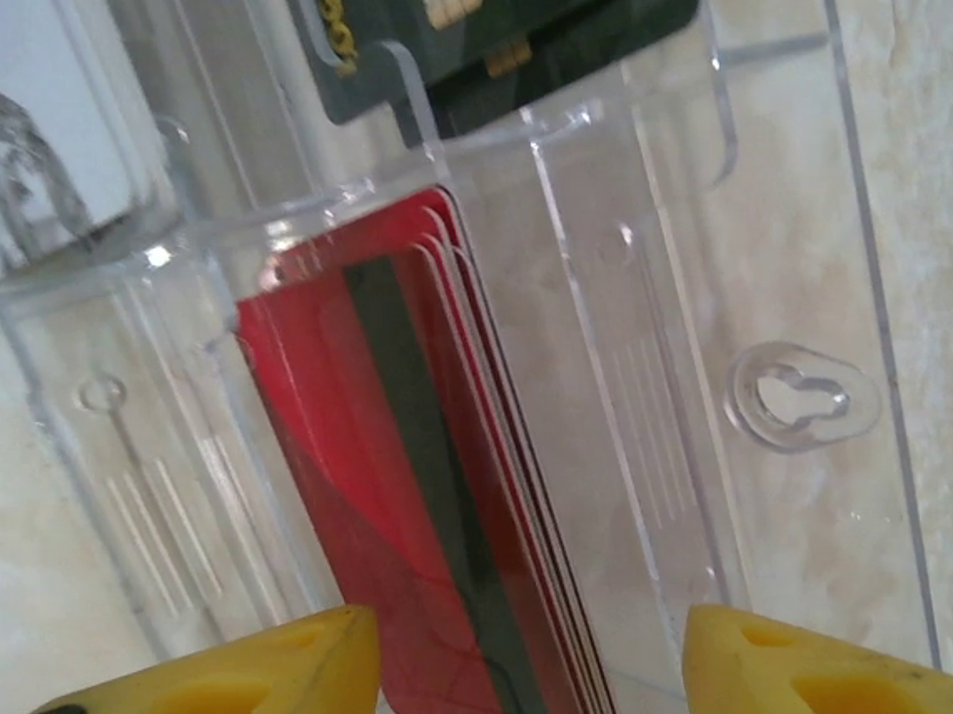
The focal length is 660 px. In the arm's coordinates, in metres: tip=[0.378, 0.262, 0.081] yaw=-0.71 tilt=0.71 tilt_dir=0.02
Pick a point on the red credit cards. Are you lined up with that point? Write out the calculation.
Red credit cards: at (413, 532)
Spot straight below the gripper: (533, 637)
Error right in the picture ≈ -0.014 m
Error up in the picture ≈ 0.015 m
Picture right, in the arm's axes = (cos(yaw), sin(yaw)) = (cos(-0.71), sin(-0.71)) = (0.758, -0.652)
Picture up, in the arm's axes = (-sin(yaw), cos(yaw)) = (0.652, 0.758)
Move = error right × picture right + error up × picture up = -0.014 × (0.758, -0.652) + 0.015 × (0.652, 0.758) = (-0.001, 0.020) m
New position = tip + move = (0.378, 0.262) + (-0.001, 0.020) = (0.377, 0.282) m
Distance to move = √((-0.001)² + 0.020²) = 0.02002 m
Lined up (within 0.02 m)? 0.02002 ≥ 0.02, so no
